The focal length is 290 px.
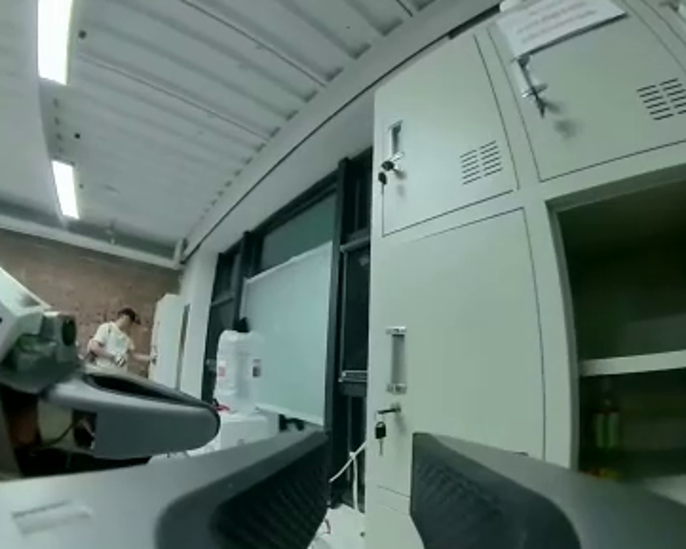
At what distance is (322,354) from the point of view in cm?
183.5

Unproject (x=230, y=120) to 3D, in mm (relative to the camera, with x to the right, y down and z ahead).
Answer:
(-881, -1194, 2050)

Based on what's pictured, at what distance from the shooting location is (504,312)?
330 mm

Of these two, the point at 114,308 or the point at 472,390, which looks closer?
the point at 472,390

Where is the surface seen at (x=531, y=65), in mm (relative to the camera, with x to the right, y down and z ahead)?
(304, -359, 364)

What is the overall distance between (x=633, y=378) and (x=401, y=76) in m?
0.871

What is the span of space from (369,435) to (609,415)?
0.498 m

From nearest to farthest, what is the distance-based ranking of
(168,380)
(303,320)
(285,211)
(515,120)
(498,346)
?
(498,346)
(515,120)
(303,320)
(285,211)
(168,380)

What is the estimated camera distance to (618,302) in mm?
466

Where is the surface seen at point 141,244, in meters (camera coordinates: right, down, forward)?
(-3.109, -0.498, 4.008)

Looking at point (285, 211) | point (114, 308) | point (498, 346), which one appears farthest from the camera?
point (114, 308)

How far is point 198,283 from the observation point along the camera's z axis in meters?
3.690

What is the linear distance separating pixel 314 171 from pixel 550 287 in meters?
2.170

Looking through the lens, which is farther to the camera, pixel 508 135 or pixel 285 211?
pixel 285 211

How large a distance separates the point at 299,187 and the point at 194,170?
1140 mm

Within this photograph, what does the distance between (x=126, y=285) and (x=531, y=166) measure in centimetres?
504.9

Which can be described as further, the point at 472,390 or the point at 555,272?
the point at 472,390

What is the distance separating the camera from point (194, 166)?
256.7cm

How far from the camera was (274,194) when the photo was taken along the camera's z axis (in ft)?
8.473

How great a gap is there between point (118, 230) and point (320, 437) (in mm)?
5096

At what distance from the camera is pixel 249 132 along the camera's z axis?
2.173 m

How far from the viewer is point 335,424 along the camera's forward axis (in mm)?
1449

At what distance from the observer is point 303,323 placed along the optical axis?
2.078 metres
